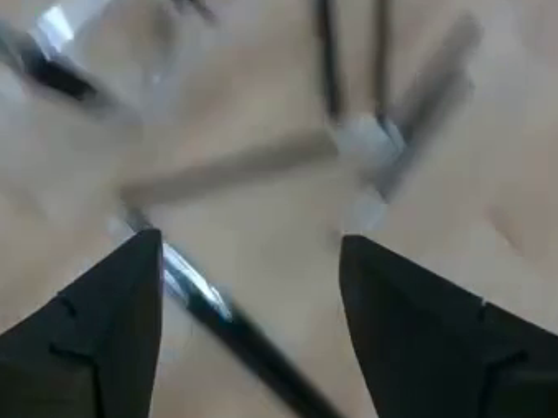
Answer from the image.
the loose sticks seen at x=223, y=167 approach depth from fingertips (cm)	12.9
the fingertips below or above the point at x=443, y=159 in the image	below
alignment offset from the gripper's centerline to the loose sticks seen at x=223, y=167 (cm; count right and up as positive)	-0.5, -2.8
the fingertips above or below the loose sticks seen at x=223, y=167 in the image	below
